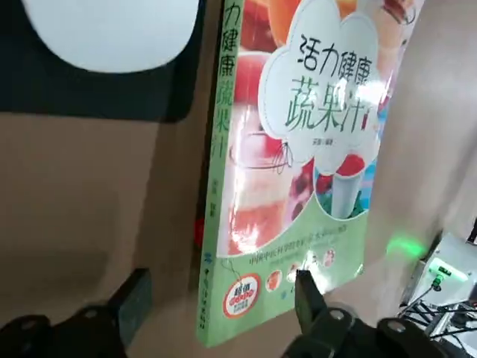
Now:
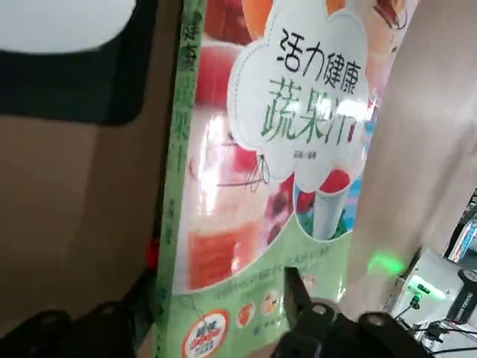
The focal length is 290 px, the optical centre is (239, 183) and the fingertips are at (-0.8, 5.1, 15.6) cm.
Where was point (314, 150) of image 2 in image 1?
[331, 137]
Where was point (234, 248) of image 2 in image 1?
[264, 222]
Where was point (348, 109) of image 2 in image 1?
[361, 99]
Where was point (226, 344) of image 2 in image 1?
[258, 305]
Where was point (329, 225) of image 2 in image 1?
[346, 205]
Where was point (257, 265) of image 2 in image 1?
[283, 238]
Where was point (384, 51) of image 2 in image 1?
[395, 44]
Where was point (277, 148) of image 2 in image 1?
[299, 136]
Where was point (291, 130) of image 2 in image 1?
[311, 120]
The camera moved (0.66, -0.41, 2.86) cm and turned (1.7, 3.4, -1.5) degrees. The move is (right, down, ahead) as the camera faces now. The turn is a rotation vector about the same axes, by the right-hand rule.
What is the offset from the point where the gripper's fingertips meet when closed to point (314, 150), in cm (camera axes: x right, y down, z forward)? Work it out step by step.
In image 1: (331, 137)
Lens distortion: small
Corrected for the turn = (331, 137) rotated by (-1.7, -3.4, 1.5) degrees = (313, 149)
Shift in x = 313 - 314 = -1 px, too small to triangulate
Depth by eye ~ 17.4 cm
Right of the camera = (x - centre x) * depth / focal length = (314 - 239) * 17.4 / 290 = 4.5 cm
Down from the camera = (y - centre y) * depth / focal length = (150 - 183) * 17.4 / 290 = -2.0 cm
From the fingertips = (right, down, depth) - fingertips = (4.5, -2.0, 17.4) - (-0.8, 5.1, 15.6) = (5.3, -7.1, 1.8) cm
Would closing now pinch that exact spot? no
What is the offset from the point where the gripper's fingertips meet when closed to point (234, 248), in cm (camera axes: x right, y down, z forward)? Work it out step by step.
In image 1: (264, 222)
Lens distortion: small
Corrected for the turn = (264, 222) rotated by (-1.7, -3.4, 1.5) degrees = (246, 231)
Shift in y = 231 - 248 = -17 px
Pixels from centre = 231 - 183 = 48 px
Depth = (focal length * move down - pixels from centre * move ahead) / shift = (290 * (-0.41) - 48 * 2.86) / (-17) = (-118.9 - 137.28) / (-17) = -256.18 / (-17) = 15.1 cm
Right of the camera = (x - centre x) * depth / focal length = (234 - 239) * 15.1 / 290 = -0.3 cm
Down from the camera = (y - centre y) * depth / focal length = (248 - 183) * 15.1 / 290 = 3.4 cm
From the fingertips = (right, down, depth) - fingertips = (-0.3, 3.4, 15.1) - (-0.8, 5.1, 15.6) = (0.5, -1.7, -0.5) cm
Would closing now pinch that exact spot? maybe
